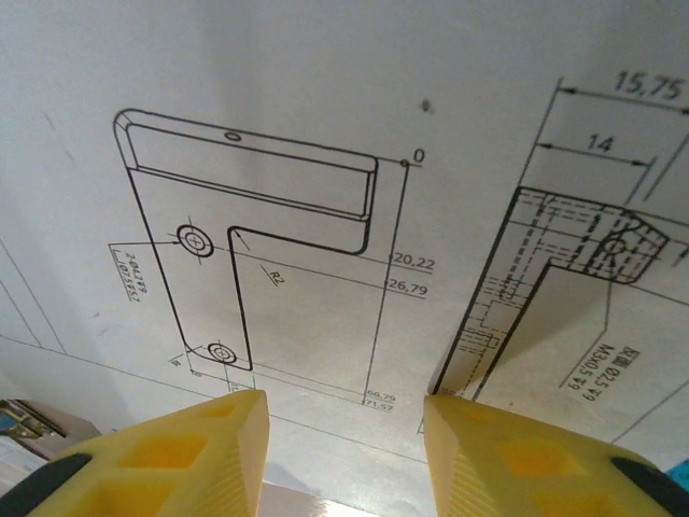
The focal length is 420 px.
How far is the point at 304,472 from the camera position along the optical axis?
130 millimetres

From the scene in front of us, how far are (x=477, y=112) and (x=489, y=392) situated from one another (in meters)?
0.055

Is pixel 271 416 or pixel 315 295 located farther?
pixel 271 416

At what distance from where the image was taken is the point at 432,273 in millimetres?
66

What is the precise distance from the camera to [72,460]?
0.202 ft

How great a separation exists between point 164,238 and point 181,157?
0.019 metres

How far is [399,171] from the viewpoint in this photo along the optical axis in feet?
0.185

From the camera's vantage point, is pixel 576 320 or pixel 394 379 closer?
pixel 576 320

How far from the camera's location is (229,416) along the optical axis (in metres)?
0.077

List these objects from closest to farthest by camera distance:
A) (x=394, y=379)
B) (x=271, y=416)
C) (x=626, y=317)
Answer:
(x=626, y=317)
(x=394, y=379)
(x=271, y=416)

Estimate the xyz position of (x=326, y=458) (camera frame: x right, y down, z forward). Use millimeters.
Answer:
(-4, 57, 120)

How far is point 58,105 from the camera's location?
0.064 meters

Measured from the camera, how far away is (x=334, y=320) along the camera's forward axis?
7.9cm

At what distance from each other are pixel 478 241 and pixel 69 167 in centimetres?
6.9

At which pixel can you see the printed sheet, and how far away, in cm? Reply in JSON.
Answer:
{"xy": [323, 128], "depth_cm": 5.5}

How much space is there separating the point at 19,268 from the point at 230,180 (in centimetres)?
7.0

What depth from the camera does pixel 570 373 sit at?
72 mm

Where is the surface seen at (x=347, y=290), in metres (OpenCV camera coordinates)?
(0.001, 0.005, 0.073)
